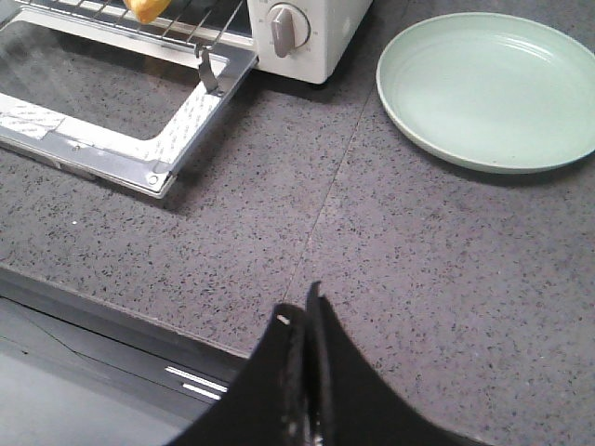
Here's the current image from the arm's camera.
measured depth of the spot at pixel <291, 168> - 0.379 m
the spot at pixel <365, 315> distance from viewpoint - 0.304 m
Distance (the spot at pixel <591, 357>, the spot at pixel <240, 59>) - 0.338 m
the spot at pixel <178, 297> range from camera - 0.316 m
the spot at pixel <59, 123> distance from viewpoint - 0.372 m
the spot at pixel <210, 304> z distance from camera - 0.313 m
